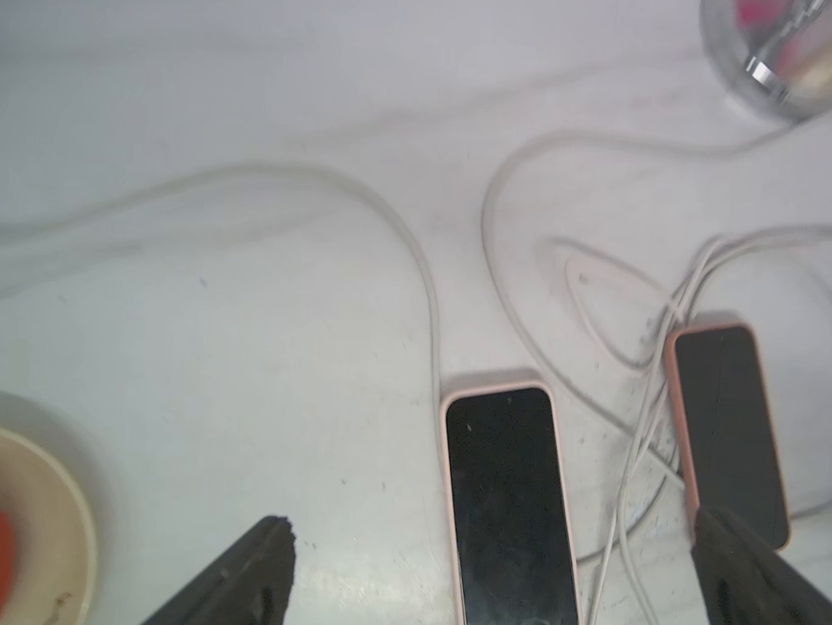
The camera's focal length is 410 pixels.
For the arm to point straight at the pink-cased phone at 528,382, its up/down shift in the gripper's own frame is 78mm down.
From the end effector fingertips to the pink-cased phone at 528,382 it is 173mm.
